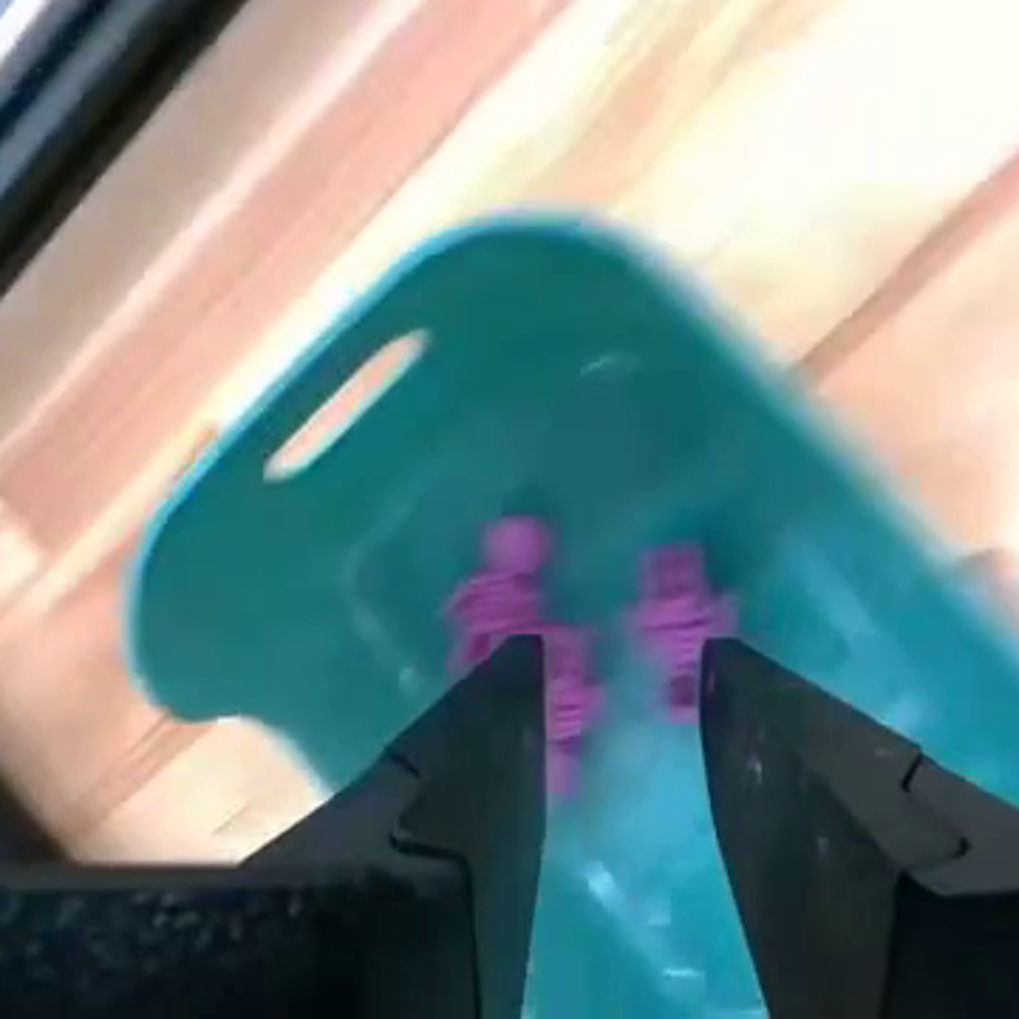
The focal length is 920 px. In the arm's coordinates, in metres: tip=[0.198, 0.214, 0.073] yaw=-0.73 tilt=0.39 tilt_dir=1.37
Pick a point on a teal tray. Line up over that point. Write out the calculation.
Teal tray: pixel (819, 652)
Spot straight below the gripper: (669, 614)
Offset right in the image ~ 0.028 m
Offset up in the image ~ -0.007 m
Image right, in the arm's axes = (cos(yaw), sin(yaw)) = (cos(-0.73), sin(-0.73)) = (0.745, -0.667)
Image up, in the arm's axes = (-sin(yaw), cos(yaw)) = (0.667, 0.745)
Move = offset right * image right + offset up * image up = 0.028 * (0.745, -0.667) + (-0.007) * (0.667, 0.745) = (0.016, -0.024) m
Target = tip + move = (0.198, 0.214) + (0.016, -0.024) = (0.214, 0.190) m
Length of the move = sqrt(0.016**2 + (-0.024)**2) = 0.029 m
Already lined up (within 0.02 m)? 0.029 >= 0.02, so no
